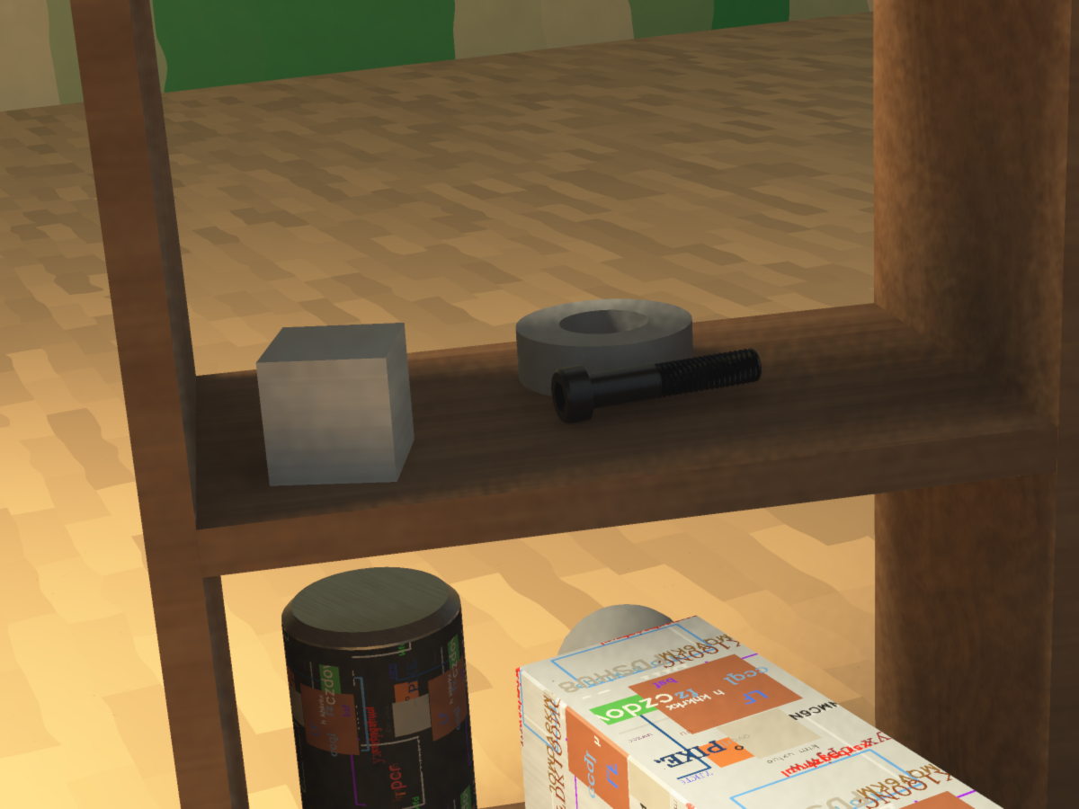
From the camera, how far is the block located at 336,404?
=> 54.4 cm
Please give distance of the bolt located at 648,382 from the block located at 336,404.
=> 11.0 cm
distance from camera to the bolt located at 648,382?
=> 59.5 cm
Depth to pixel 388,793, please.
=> 64.8 cm
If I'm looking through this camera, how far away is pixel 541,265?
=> 172.8 cm
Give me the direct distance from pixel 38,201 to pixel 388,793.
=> 169.7 cm
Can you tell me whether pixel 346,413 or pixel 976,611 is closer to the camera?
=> pixel 346,413
